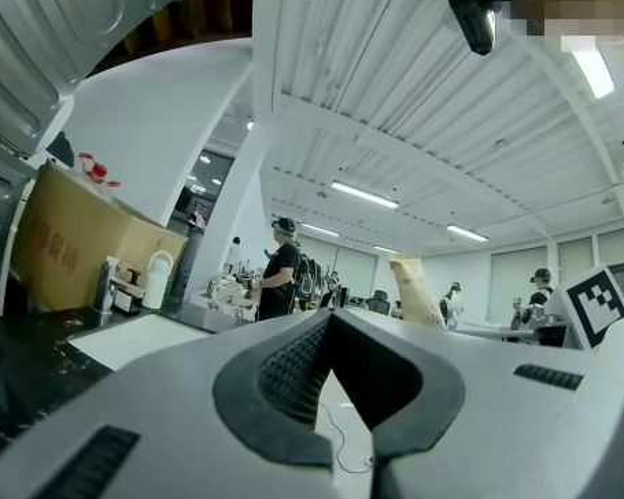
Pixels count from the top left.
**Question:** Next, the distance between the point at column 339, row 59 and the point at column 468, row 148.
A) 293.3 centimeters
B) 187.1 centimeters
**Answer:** B

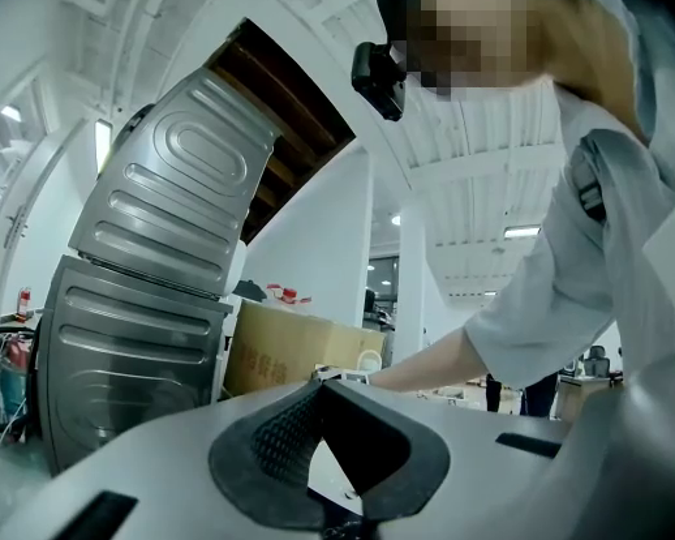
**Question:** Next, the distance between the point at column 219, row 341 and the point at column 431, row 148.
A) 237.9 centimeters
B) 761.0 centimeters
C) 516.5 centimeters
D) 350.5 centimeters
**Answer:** A

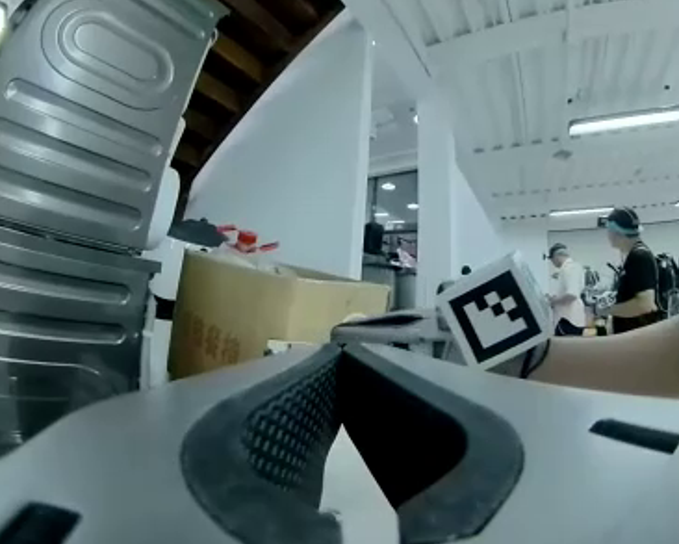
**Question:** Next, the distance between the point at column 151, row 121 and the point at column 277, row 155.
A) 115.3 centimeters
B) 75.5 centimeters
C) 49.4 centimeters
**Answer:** A

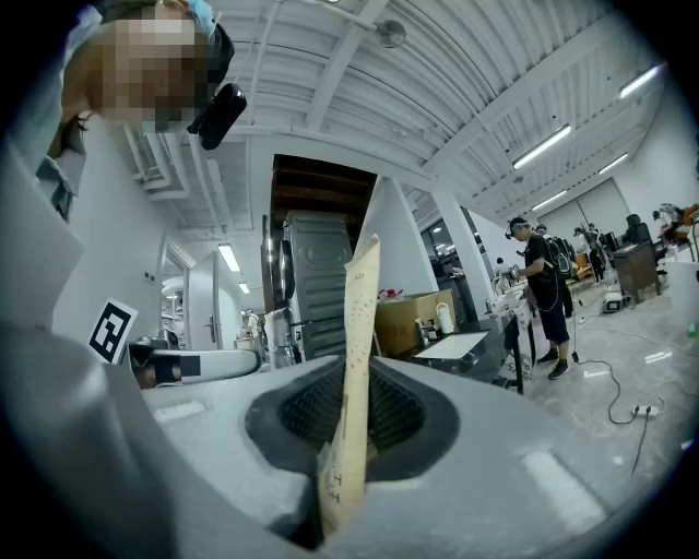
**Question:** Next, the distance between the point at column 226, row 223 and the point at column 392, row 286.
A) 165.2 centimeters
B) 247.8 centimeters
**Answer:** B

